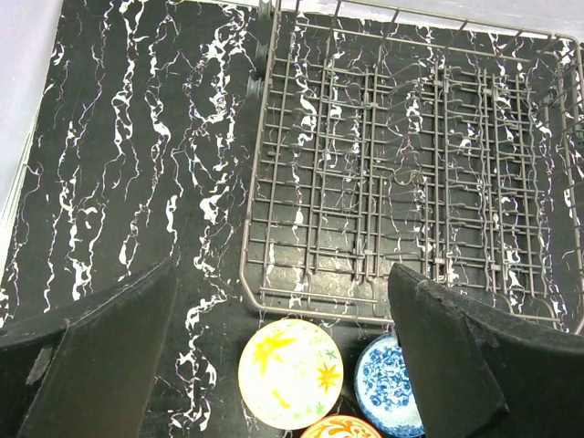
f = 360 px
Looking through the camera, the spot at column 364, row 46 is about 586 millimetres away.
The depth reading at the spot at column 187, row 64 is 550 millimetres.
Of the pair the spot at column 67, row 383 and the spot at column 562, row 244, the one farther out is the spot at column 562, row 244.
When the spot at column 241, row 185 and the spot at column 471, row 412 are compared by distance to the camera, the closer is the spot at column 471, row 412.
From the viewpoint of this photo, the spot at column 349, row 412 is 457 millimetres away.
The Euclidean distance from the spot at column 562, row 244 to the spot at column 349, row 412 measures 408 millimetres.
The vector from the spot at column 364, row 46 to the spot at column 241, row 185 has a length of 315 millimetres.
